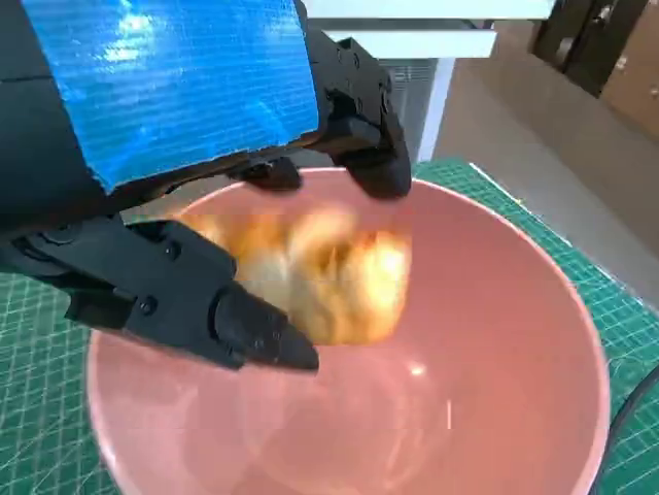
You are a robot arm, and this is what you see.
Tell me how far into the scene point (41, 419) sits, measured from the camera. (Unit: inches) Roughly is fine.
Around 9 inches

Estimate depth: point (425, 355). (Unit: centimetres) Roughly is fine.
Around 24 centimetres

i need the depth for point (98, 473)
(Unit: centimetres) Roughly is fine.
Around 20 centimetres

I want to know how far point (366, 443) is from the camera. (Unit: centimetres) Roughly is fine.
Around 21 centimetres

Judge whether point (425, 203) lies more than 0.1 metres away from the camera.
Yes

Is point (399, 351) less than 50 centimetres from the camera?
Yes

